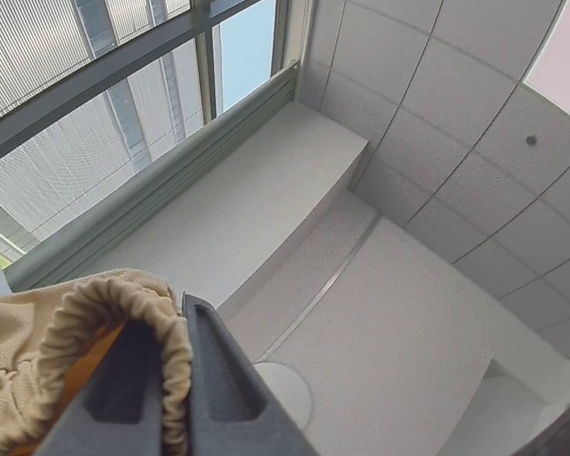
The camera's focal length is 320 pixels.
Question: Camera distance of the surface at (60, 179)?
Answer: about 136 cm

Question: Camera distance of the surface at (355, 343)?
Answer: about 279 cm

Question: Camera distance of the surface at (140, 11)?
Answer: about 118 cm

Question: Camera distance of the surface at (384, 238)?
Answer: about 323 cm

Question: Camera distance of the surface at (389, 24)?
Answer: about 184 cm

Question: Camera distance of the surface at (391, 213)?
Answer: about 323 cm

